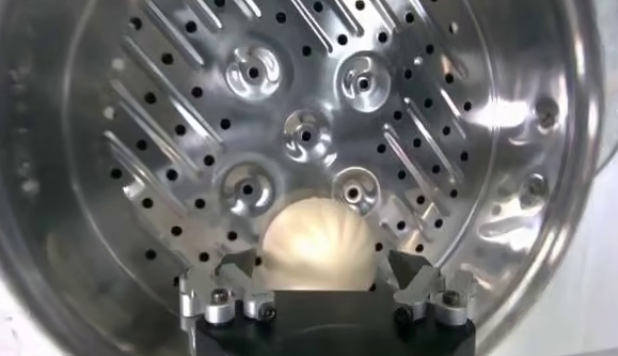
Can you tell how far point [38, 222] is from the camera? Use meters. 0.158 meters.
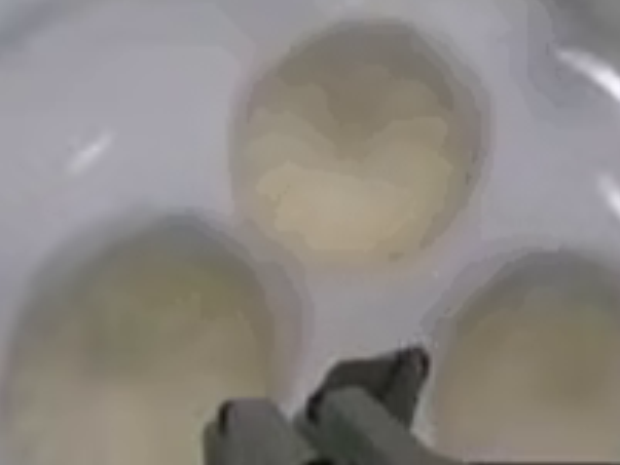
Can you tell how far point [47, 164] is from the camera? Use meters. 0.348 meters.
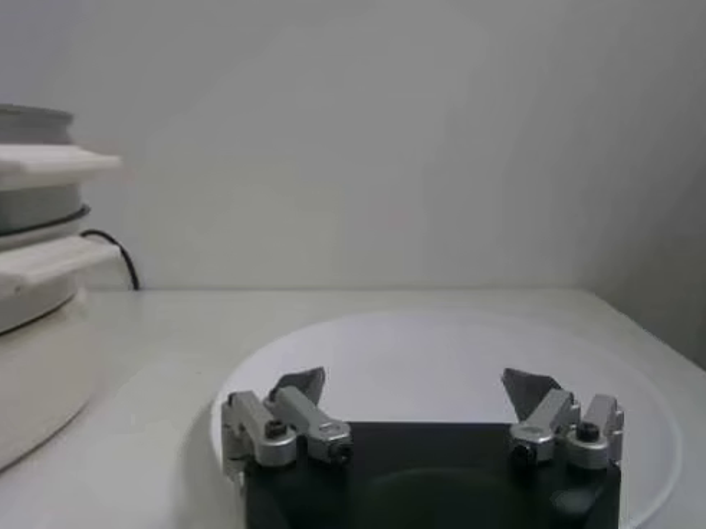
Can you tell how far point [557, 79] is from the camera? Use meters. 0.568 meters.
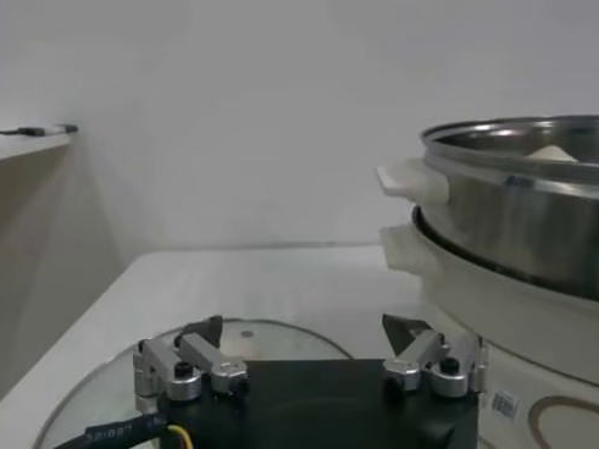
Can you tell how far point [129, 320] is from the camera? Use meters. 0.493 meters.
